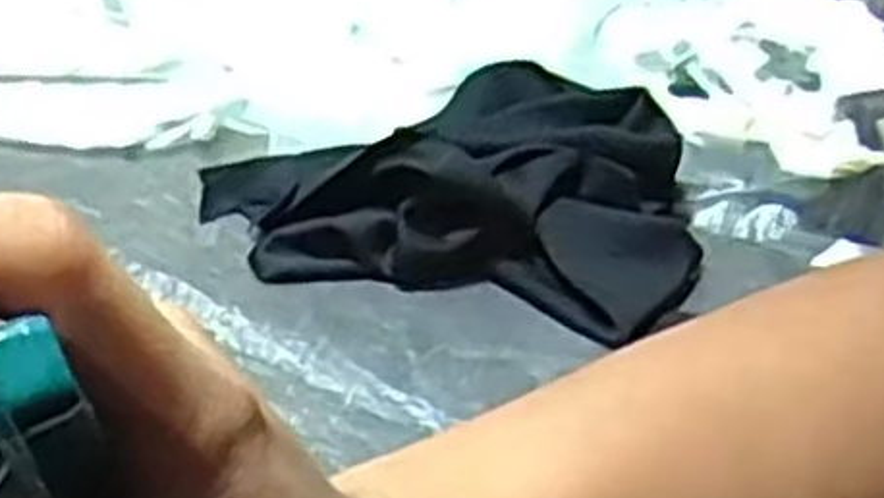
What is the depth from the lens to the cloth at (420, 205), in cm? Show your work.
Edges: (200, 173), (700, 265)
Real span across the line of sight ≈ 19.5 cm
Span in pixels = sqrt((700 - 200)^2 + (265 - 173)^2) = 508 px
Focal length ≈ 1310 px
Depth = focal length * real span / span in pixels = 1310 * 19.5 / 508 = 50.3 cm
